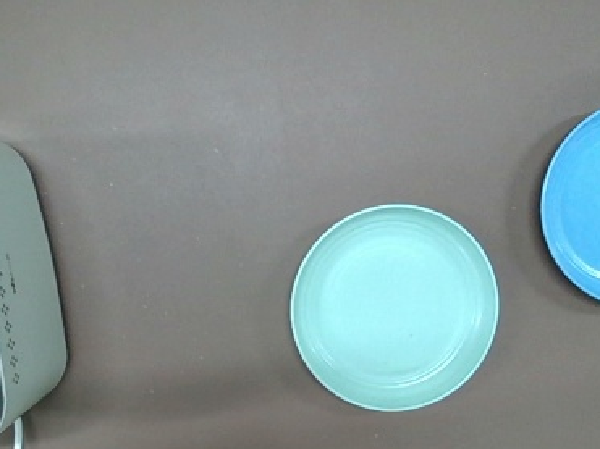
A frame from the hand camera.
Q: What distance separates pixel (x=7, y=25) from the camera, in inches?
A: 23.3
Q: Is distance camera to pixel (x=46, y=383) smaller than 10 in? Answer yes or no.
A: no
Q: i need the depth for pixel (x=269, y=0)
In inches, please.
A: 24.1
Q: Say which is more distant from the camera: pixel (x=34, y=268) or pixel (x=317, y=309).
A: pixel (x=317, y=309)
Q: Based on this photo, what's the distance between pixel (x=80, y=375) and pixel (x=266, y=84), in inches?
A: 13.2
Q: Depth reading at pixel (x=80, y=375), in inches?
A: 23.4
